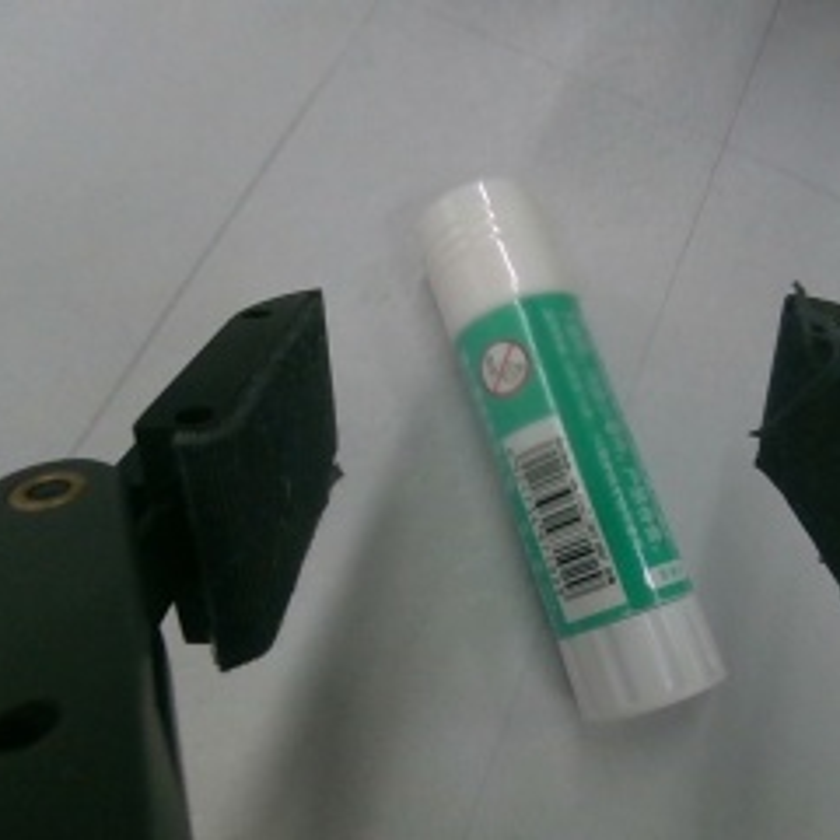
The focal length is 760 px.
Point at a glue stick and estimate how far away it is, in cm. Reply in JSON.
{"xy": [572, 460], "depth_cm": 12.4}
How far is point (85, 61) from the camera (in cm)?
16.4
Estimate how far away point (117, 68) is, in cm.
16.5
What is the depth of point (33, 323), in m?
0.14
